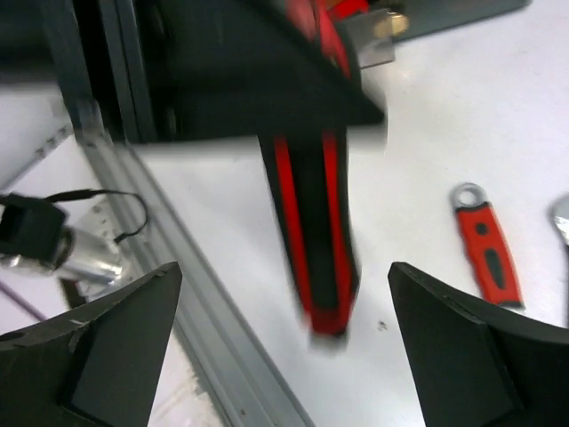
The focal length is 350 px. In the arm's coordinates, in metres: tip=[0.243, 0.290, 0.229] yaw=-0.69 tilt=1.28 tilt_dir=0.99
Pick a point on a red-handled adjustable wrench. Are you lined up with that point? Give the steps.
Red-handled adjustable wrench: pixel (483, 236)
Going straight down, the gripper lands at: (367, 329)
Gap right in the image: about 0.123 m
Gap up in the image: about 0.079 m
Image right, in the arm's axes = (cos(yaw), sin(yaw)) = (cos(-0.69), sin(-0.69)) = (0.771, -0.637)
Image up, in the arm's axes = (-sin(yaw), cos(yaw)) = (0.637, 0.771)
Move = gap right * image right + gap up * image up = 0.123 * (0.771, -0.637) + 0.079 * (0.637, 0.771) = (0.145, -0.017) m
New position = tip + move = (0.243, 0.290) + (0.145, -0.017) = (0.388, 0.273) m
Distance to move = sqrt(0.145^2 + (-0.017)^2) = 0.146 m
Lined up (within 0.02 m)? 0.146 >= 0.02, so no
